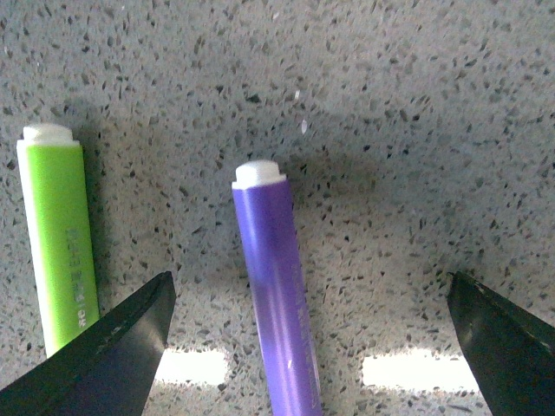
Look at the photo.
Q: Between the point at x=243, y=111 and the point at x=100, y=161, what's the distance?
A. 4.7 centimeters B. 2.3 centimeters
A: A.
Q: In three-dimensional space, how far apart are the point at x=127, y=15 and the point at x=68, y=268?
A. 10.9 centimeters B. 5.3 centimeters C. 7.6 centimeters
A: C.
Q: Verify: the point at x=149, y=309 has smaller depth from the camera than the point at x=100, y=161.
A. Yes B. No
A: A.
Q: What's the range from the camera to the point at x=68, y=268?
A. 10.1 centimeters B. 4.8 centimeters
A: A.
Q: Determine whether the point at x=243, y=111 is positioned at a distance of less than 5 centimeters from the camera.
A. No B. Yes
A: A.
